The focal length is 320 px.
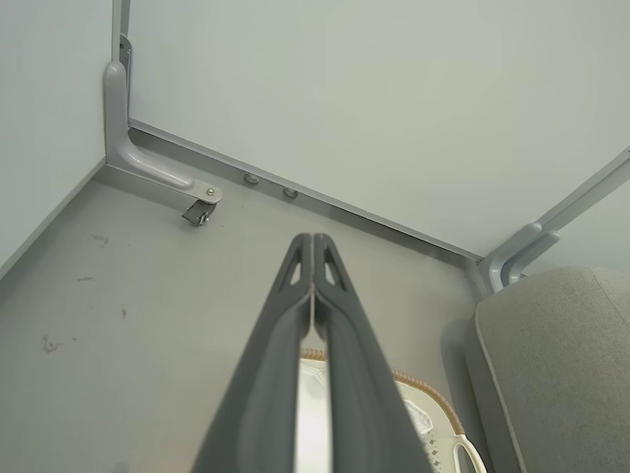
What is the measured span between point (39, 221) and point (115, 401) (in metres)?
0.26

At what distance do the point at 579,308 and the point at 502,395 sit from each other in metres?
0.19

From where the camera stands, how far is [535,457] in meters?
0.46

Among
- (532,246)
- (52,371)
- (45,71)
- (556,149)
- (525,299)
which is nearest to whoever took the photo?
(45,71)

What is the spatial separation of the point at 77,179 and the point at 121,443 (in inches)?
14.88

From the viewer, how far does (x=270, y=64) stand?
54.6 cm

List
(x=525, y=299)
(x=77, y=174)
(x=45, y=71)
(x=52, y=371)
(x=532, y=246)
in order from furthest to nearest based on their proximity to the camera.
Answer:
(x=532, y=246) > (x=525, y=299) > (x=77, y=174) > (x=52, y=371) > (x=45, y=71)

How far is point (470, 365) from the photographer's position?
25.17 inches

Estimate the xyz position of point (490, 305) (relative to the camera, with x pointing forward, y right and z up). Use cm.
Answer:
(62.8, 34.1, -13.3)

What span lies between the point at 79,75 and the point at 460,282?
936 mm

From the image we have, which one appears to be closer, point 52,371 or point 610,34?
point 52,371

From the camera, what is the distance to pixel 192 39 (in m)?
0.52

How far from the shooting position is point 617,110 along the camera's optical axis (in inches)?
22.80

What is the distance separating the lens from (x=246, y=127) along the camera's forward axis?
0.64m

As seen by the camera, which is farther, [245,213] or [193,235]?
[245,213]

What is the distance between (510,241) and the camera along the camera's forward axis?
0.82 metres

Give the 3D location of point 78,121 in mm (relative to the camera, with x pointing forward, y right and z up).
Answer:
(412, -323, 157)

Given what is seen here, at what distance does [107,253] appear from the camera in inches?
20.67

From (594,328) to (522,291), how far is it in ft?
0.41

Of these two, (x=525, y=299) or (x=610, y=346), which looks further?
(x=525, y=299)

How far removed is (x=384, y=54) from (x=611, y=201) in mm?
645

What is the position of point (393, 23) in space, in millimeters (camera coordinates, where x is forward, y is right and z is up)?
(494, 126, 341)

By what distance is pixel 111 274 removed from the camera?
50.8 cm
